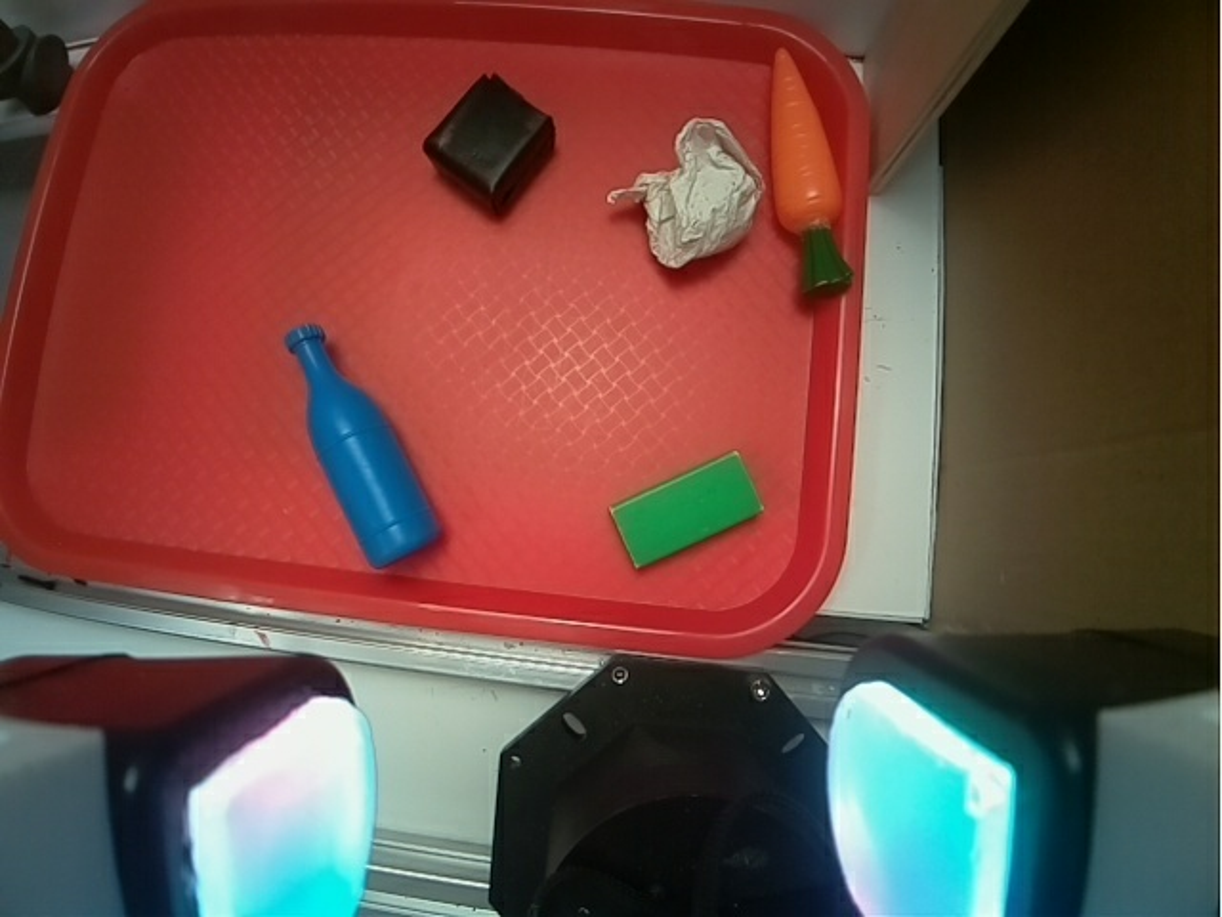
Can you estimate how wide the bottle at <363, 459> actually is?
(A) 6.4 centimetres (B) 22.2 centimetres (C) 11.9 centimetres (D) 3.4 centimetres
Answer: (D)
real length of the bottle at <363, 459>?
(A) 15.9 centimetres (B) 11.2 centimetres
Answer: (B)
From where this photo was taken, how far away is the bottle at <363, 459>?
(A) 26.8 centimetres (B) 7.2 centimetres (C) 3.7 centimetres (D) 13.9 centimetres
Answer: (A)
